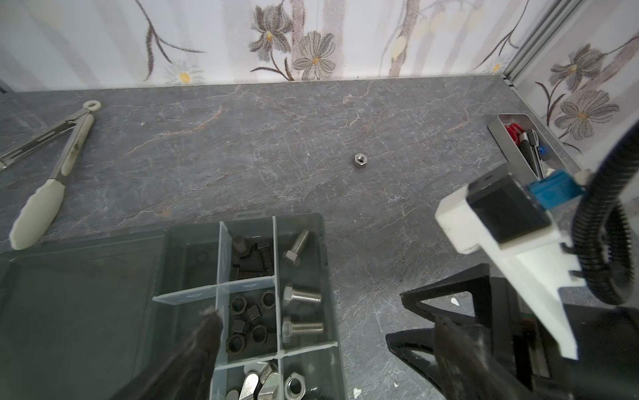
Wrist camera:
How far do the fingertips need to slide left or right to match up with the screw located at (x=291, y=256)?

Estimate: 4.4 centimetres left.

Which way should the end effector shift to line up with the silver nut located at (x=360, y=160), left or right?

Right, I think.

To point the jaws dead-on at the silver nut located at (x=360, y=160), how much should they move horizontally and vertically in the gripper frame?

You'd move 6.9 centimetres right and 4.5 centimetres down.

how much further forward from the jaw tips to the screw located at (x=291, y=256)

About 17.5 centimetres.

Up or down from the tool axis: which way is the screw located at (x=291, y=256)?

The gripper should go down.

